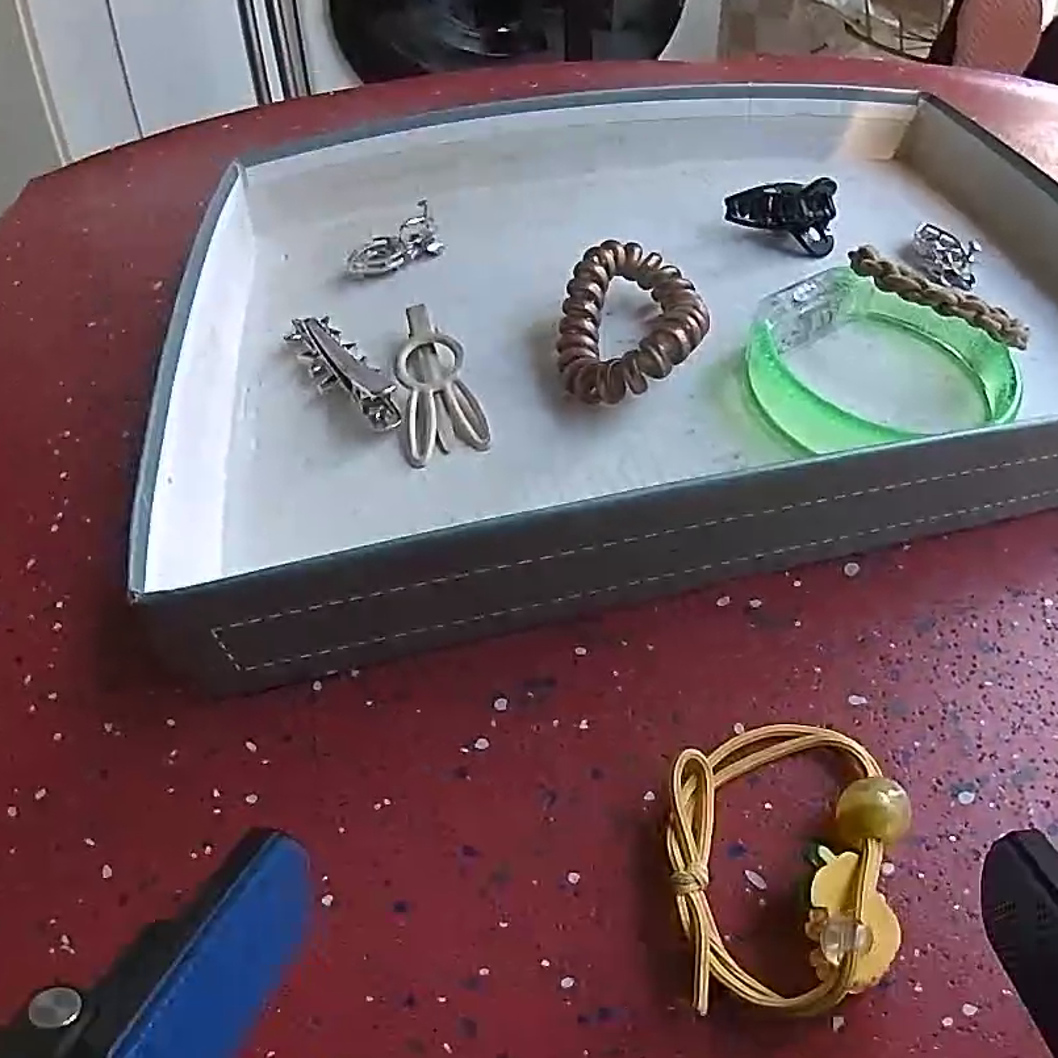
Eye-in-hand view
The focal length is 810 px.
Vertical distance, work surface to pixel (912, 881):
0 millimetres.
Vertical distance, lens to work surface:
140 millimetres.
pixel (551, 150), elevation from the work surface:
15 millimetres.
